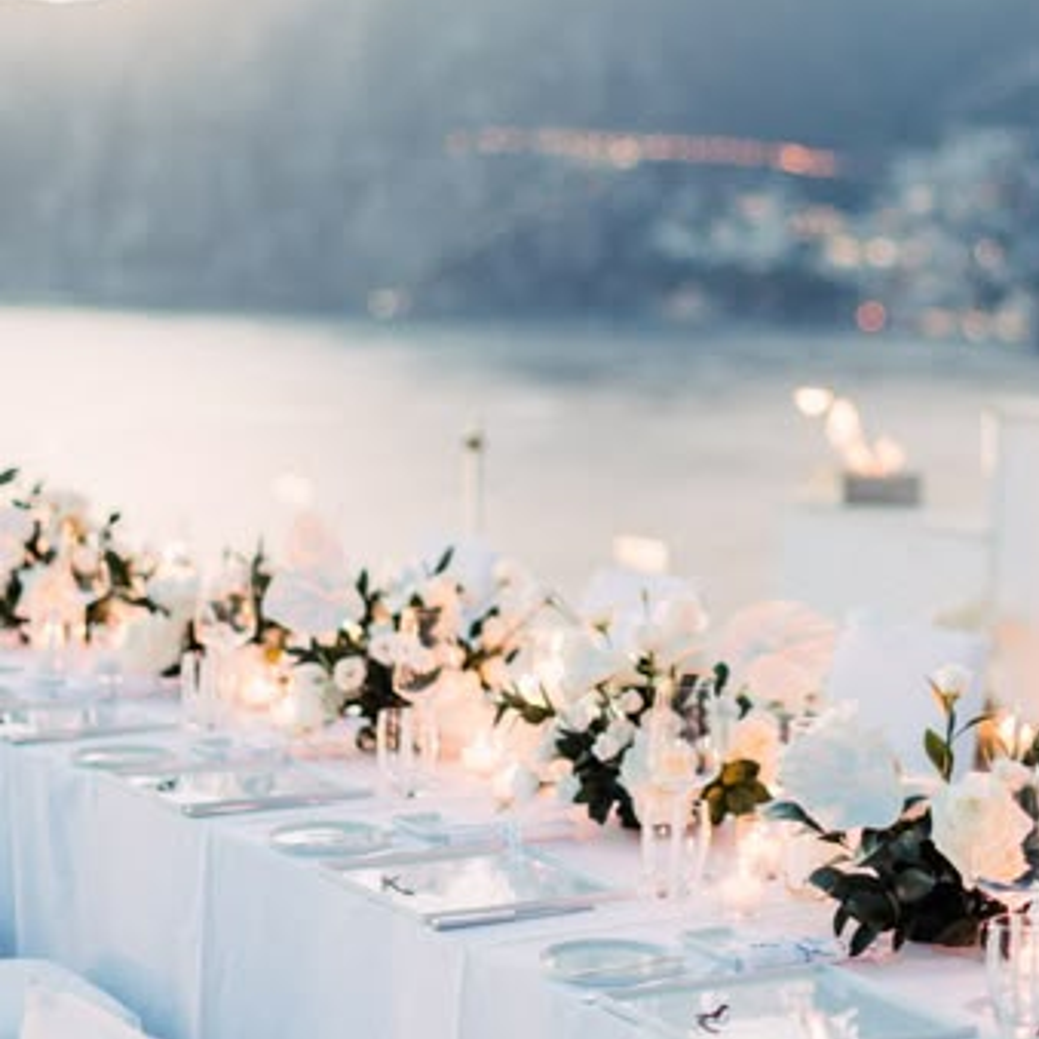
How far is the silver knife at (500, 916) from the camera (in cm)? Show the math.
Edges: (426, 924), (594, 908)
Physical size parallel to the image plane ~ 19.6 cm
Size in the image = sqrt((594 - 426)**2 + (924 - 908)**2) = 169 px
Focal length ~ 2580 px
Distance = focal length * physical size / size in the image = 2580 * 19.6 / 169 = 299.2 cm
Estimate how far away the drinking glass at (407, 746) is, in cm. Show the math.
Edges: (408, 704), (408, 801)
Physical size parallel to the image plane ~ 14.4 cm
Size in the image = 801 - 704 = 97 px
Distance = focal length * physical size / size in the image = 2580 * 14.4 / 97 = 383.0 cm
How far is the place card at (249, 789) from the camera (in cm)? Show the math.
Edges: (160, 798), (364, 786)
Physical size parallel to the image plane ~ 29.9 cm
Size in the image = sqrt((364 - 160)**2 + (798 - 786)**2) = 204 px
Distance = focal length * physical size / size in the image = 2580 * 29.9 / 204 = 378.1 cm
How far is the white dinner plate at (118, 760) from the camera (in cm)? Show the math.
Edges: (73, 760), (176, 760)
Physical size parallel to the image plane ~ 15.9 cm
Size in the image = 176 - 73 = 103 px
Distance = focal length * physical size / size in the image = 2580 * 15.9 / 103 = 398.3 cm
